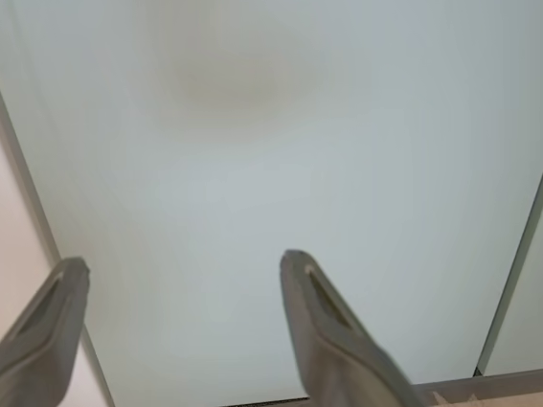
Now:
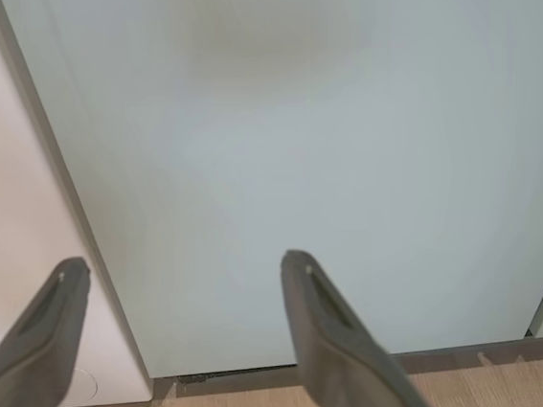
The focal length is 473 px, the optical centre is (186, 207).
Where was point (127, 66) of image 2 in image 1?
[103, 122]
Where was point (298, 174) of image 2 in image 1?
[258, 221]
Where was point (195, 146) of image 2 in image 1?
[164, 194]
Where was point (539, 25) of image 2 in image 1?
[464, 94]
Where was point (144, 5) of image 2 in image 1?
[119, 70]
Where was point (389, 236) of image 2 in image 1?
[343, 278]
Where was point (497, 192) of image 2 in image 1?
[438, 238]
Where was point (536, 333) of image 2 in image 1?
[484, 372]
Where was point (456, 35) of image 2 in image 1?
[393, 102]
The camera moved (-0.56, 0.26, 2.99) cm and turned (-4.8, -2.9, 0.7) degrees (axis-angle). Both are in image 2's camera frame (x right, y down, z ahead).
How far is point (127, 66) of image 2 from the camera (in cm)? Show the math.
Match in image 1: (103, 122)
Lens distortion: small
Without the rotation = (103, 122) rotated by (4.8, 2.9, -0.7) degrees = (125, 82)
Parallax in y = 82 - 66 = 16 px
Pixels from centre = 82 - 207 = -125 px
Depth = (focal length * move down - pixels from centre * move ahead) / parallax = (473 * 0.26 - (-125) * 2.99) / 16 = (122.98 - (-373.75)) / 16 = 496.73 / 16 = 31.0 cm
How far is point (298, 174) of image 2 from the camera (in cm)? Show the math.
Match in image 1: (258, 221)
Lens distortion: small
Without the rotation = (258, 221) rotated by (4.8, 2.9, -0.7) degrees = (283, 180)
Parallax in x = 283 - 298 = -15 px
Pixels from centre = 283 - 186 = 97 px
Depth = (focal length * move right - pixels from centre * move ahead) / parallax = (473 * (-0.56) - 97 * 2.99) / (-15) = (-264.88 - 290.03) / (-15) = -554.91 / (-15) = 37.0 cm
